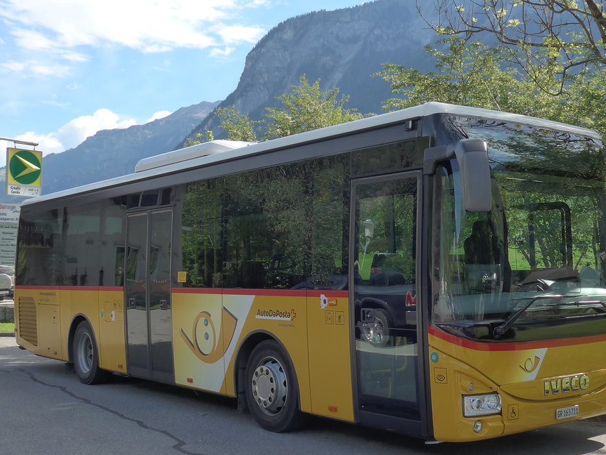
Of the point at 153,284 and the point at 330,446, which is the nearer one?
the point at 330,446

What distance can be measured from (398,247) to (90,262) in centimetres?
678

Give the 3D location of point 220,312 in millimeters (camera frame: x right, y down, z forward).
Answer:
(-963, 999, 8838)

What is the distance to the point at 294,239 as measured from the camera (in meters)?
7.82

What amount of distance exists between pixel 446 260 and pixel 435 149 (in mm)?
927

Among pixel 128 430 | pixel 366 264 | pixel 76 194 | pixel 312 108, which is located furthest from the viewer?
pixel 312 108

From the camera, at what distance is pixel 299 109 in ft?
79.2

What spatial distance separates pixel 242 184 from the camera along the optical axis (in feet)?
28.7

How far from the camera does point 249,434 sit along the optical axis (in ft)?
26.0

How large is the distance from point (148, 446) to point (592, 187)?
16.4 ft

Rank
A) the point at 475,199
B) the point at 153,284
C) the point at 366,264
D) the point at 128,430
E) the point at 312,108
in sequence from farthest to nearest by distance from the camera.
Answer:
the point at 312,108 > the point at 153,284 > the point at 128,430 > the point at 366,264 > the point at 475,199

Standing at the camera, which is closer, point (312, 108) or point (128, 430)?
point (128, 430)

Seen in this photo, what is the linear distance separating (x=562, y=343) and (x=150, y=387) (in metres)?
7.36

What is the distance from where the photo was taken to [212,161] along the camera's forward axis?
30.5 feet

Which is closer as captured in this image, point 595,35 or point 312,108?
point 595,35

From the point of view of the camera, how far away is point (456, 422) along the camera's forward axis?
5929mm

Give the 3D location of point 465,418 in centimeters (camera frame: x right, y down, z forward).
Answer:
(129, 152, 591)

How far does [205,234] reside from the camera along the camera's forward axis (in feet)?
30.3

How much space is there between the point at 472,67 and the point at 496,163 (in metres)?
10.5

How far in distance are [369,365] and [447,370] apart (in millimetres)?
951

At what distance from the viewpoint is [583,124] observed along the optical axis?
13242 millimetres

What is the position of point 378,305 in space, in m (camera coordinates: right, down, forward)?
(0.68, 0.70, 6.70)

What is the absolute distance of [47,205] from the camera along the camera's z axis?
1364 cm
